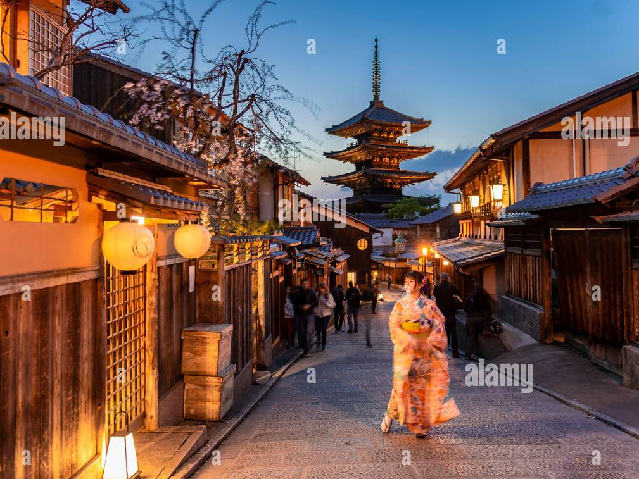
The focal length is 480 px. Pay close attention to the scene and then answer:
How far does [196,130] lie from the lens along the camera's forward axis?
12.1 metres

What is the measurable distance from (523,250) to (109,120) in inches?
493

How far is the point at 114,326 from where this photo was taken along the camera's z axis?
216 inches

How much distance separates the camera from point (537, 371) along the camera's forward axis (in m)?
10.1

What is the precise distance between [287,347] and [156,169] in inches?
377

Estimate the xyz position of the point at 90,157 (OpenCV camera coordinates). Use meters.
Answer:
(-2.33, -0.83, 4.87)

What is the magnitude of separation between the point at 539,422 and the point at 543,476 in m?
2.10

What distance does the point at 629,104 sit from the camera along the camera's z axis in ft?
48.8

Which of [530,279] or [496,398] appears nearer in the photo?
[496,398]

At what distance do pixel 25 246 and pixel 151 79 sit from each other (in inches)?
364

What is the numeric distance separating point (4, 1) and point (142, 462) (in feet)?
25.1

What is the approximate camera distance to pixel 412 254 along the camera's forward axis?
148ft

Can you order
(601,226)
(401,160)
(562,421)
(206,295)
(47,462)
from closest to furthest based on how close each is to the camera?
(47,462), (562,421), (206,295), (601,226), (401,160)

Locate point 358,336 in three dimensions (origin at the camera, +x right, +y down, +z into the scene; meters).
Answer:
(1.44, 3.63, 18.14)

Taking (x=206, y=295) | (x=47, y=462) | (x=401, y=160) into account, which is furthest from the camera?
(x=401, y=160)

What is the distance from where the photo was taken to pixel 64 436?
13.8ft

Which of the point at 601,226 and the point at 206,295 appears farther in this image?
the point at 601,226

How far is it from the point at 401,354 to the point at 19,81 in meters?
5.05

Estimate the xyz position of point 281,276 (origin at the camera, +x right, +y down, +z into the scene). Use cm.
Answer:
(-121, 117, 1536)

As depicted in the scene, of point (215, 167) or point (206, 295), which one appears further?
point (215, 167)

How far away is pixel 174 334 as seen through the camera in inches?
272

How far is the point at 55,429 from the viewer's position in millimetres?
4048

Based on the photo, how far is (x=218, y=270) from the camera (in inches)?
313
